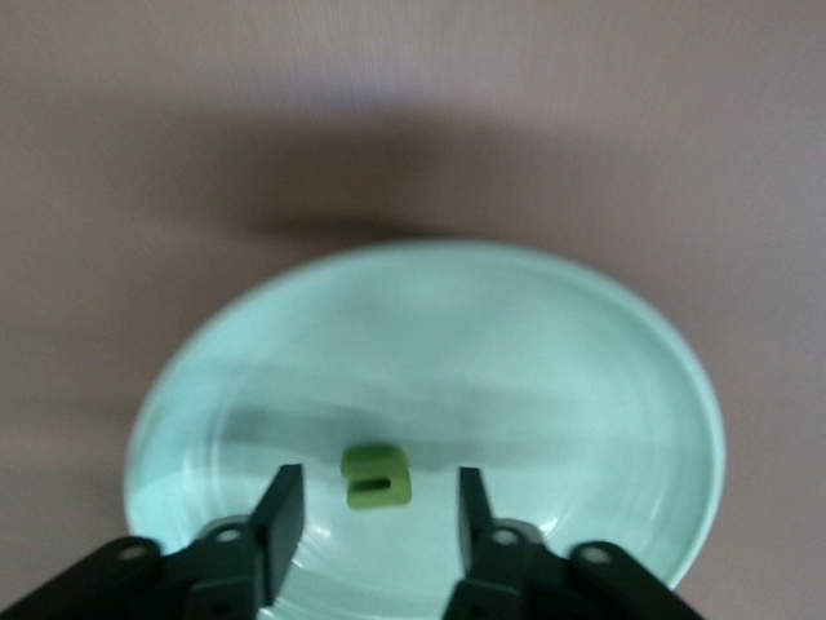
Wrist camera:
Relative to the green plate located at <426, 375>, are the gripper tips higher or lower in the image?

lower

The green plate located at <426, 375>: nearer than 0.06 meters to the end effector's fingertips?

yes

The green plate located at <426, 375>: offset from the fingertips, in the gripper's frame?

right 0.015 meters, then up 0.036 meters, then forward 0.015 meters

